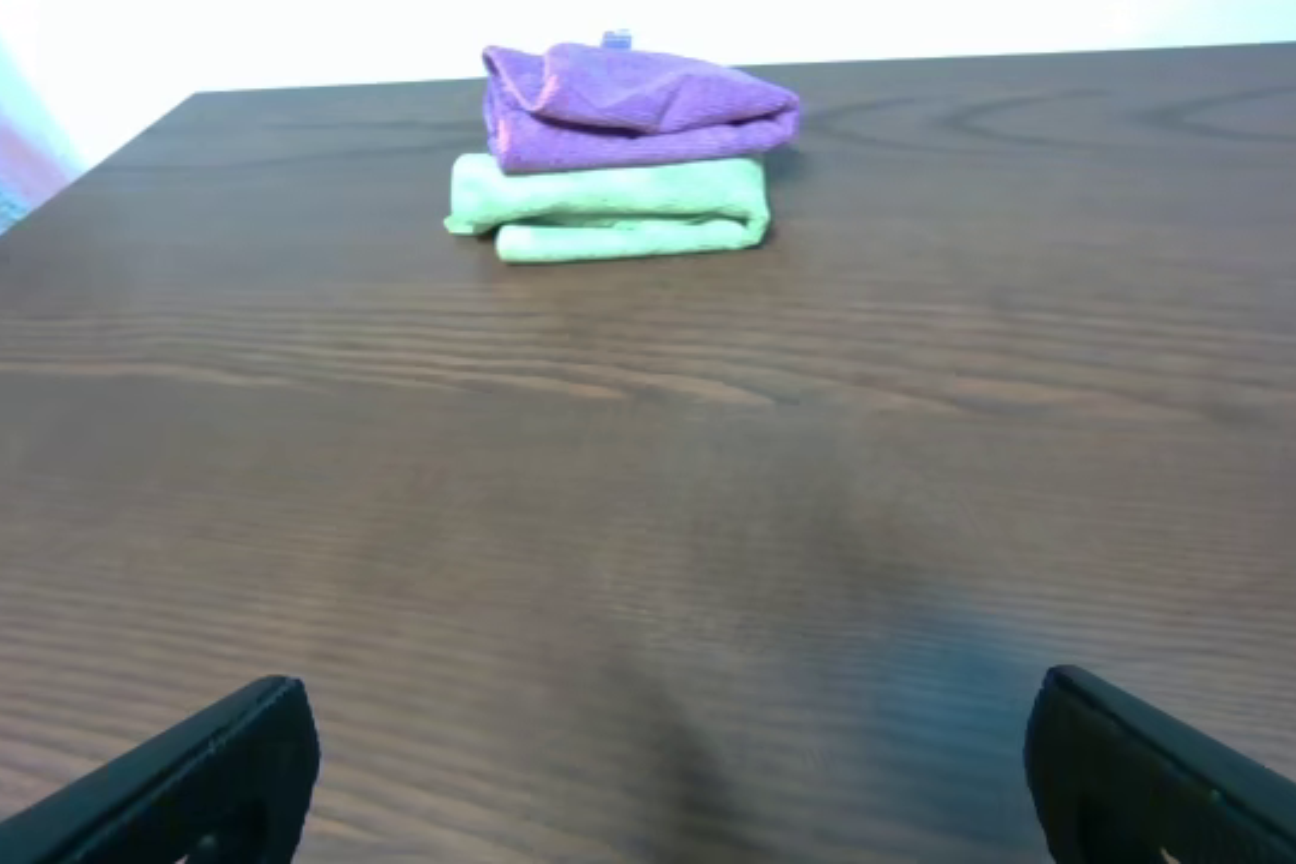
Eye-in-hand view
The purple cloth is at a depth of 36.6 cm.
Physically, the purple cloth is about 15.0 cm in length.
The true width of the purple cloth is 5.6 cm.
